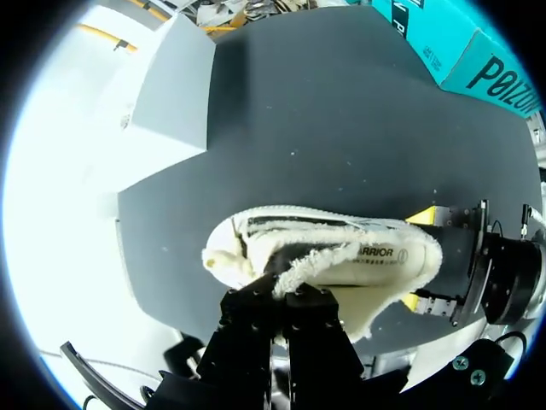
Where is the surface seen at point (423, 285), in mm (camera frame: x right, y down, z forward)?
(157, 82, 134)

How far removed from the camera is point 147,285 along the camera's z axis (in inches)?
13.32

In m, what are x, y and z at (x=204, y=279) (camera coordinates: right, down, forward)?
(-0.124, 0.118, 0.270)

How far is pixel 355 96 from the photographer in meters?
0.19

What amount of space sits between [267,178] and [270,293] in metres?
0.17

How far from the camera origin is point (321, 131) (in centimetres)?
20.9

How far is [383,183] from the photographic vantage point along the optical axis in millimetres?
188

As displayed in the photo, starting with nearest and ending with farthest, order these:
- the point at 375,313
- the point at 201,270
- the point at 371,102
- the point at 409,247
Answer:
the point at 375,313, the point at 409,247, the point at 371,102, the point at 201,270

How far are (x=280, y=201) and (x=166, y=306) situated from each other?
0.36m

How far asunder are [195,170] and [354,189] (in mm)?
239

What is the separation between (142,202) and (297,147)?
0.35 metres

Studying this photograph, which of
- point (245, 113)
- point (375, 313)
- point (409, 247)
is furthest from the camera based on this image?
point (245, 113)

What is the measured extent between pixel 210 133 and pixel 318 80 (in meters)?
0.19

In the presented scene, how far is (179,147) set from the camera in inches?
8.66

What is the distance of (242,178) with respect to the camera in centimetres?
24.3

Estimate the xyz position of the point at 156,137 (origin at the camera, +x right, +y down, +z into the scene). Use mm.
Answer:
(-148, -88, 170)

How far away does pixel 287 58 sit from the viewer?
217 mm

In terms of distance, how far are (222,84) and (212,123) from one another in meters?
0.08

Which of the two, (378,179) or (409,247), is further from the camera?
(378,179)

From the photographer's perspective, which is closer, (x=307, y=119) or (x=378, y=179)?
(x=378, y=179)

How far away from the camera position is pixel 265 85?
9.05 inches

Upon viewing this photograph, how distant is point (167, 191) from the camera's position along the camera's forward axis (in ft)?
0.96
